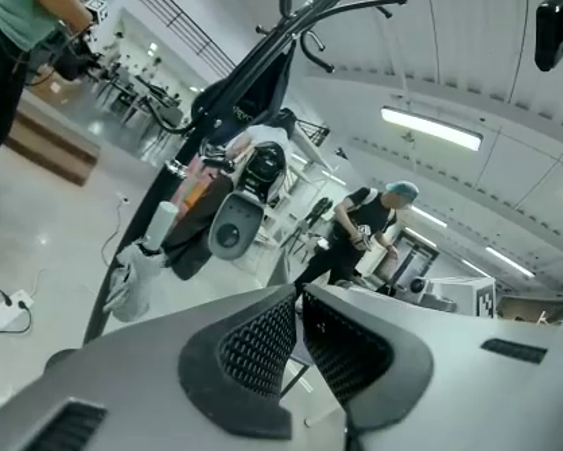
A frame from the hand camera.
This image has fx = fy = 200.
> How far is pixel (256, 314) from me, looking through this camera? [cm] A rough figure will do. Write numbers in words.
Eight centimetres.
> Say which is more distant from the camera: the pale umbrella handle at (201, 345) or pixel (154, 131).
Can't see any pale umbrella handle.
